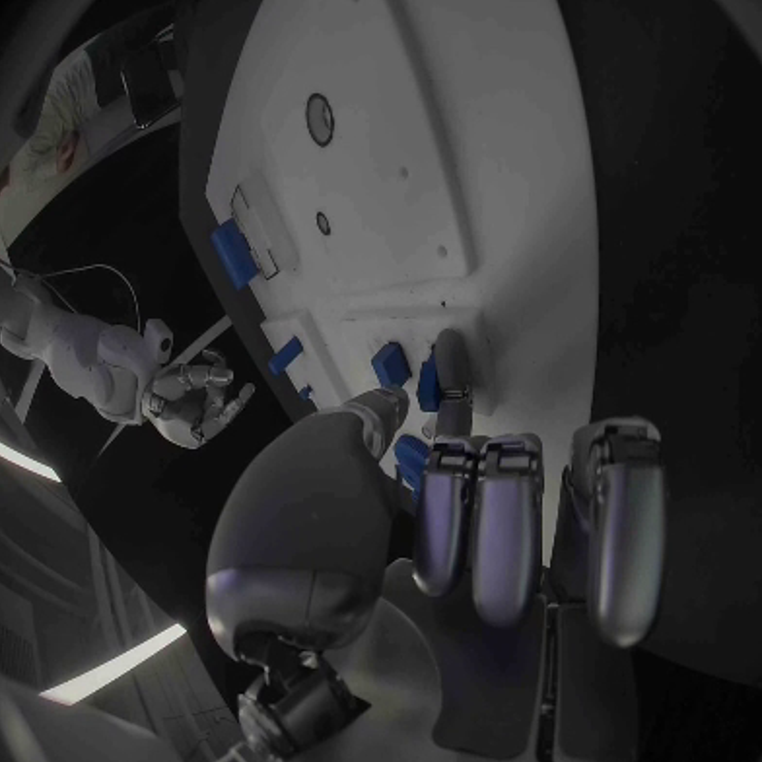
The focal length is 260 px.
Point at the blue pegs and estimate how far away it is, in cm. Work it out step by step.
Position in the image: (397, 364)
Edge pixels: (375, 373), (407, 359)
Size in pixels = sqrt((407 - 375)^2 + (373 - 359)^2) = 35 px
True size ≈ 2.1 cm
Depth = focal length * true size / size in pixels = 260 * 2.1 / 35 = 15.6 cm
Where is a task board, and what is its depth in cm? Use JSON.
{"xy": [424, 160], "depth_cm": 8.2}
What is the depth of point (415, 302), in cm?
14.3
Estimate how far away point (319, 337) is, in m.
0.251
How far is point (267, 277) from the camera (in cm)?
20.6
